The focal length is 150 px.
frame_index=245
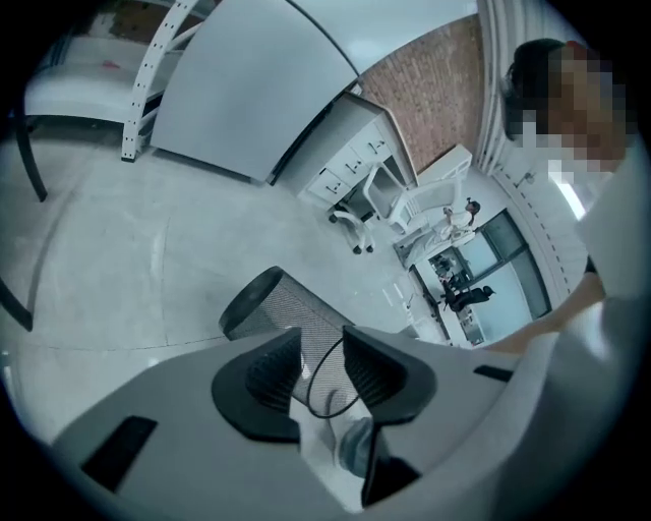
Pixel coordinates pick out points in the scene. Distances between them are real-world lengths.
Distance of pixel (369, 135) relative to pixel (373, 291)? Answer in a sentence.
Taking depth into account, pixel (373, 291) and pixel (369, 135) are 97.7 cm apart.
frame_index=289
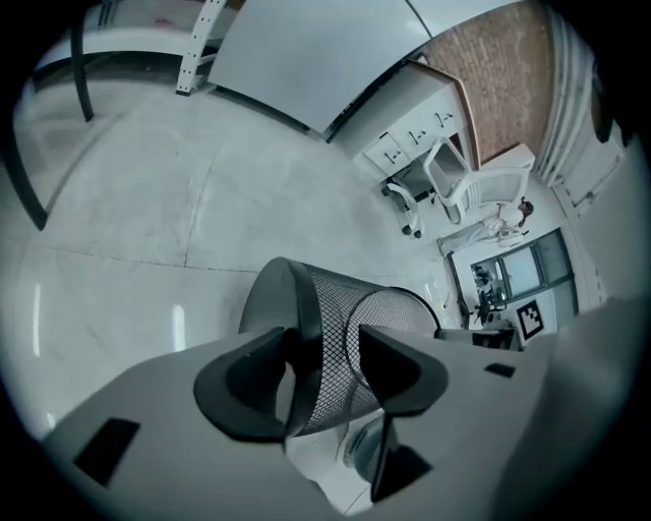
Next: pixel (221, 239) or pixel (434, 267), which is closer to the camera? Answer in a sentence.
In the depth comparison of pixel (221, 239) and pixel (434, 267), the closer one is pixel (221, 239).
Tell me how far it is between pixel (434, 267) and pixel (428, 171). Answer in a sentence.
Pixel (428, 171) lies at a distance from pixel (434, 267) of about 104.0 cm.
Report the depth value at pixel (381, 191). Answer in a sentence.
Relative to the camera, pixel (381, 191) sits at a depth of 98.5 cm.
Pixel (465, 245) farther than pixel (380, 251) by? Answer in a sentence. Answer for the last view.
The distance from the camera to pixel (465, 245) exceeds that to pixel (380, 251) by 161.6 cm.
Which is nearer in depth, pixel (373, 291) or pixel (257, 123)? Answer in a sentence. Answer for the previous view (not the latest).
The nearer to the camera, of pixel (373, 291) and pixel (257, 123), is pixel (257, 123).
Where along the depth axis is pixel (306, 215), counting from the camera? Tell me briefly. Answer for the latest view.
Along the camera's viewing axis, pixel (306, 215) is 42.9 cm out.
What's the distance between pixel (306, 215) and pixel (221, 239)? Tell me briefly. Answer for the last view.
The Euclidean distance from pixel (306, 215) to pixel (221, 239) measures 24.0 cm.
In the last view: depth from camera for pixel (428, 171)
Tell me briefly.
The z-distance from the camera to pixel (428, 171) is 75.5 cm.
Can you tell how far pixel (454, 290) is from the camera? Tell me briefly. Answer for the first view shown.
Measured from the camera, pixel (454, 290) is 257.8 cm away.
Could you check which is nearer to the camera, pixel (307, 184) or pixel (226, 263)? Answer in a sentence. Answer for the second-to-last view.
Between pixel (307, 184) and pixel (226, 263), the lens is nearest to pixel (226, 263).
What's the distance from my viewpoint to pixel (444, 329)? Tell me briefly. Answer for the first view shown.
Pixel (444, 329) sits 237.5 cm from the camera.
